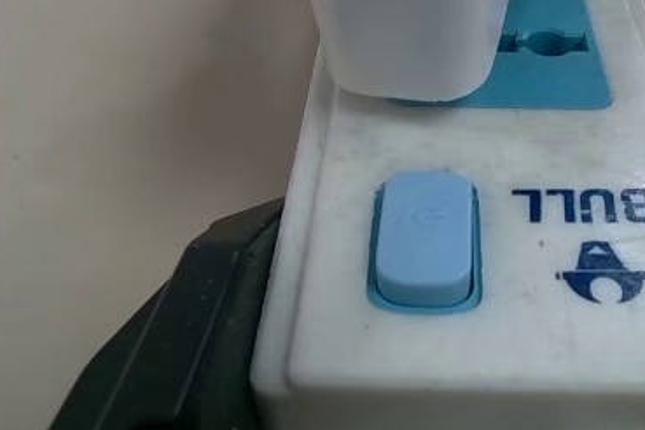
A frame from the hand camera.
Would you mind estimating how wide the blue switch at x=427, y=219 is, in cm?
1.2 cm.
What's the z-distance of the power strip at x=609, y=352 from the camera, in cm?
7.4 cm.
